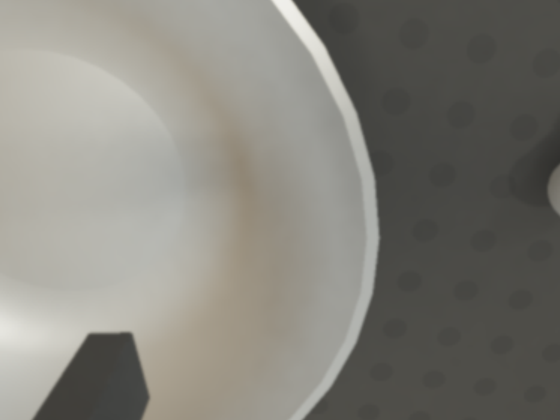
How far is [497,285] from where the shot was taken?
0.690 feet

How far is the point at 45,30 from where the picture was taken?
176 mm

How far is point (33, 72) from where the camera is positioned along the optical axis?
18.2cm

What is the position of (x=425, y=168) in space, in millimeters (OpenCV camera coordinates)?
(46, -13, 192)

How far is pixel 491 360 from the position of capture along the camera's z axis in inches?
8.87

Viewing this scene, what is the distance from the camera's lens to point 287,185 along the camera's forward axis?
0.179 metres

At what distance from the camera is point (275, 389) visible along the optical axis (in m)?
0.192

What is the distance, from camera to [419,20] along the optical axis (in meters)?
0.172

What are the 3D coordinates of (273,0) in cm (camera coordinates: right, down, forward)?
(-0.1, -4.4, 13.0)

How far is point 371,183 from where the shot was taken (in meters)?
0.148

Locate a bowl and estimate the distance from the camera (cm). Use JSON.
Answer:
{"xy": [95, 167], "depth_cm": 19.5}
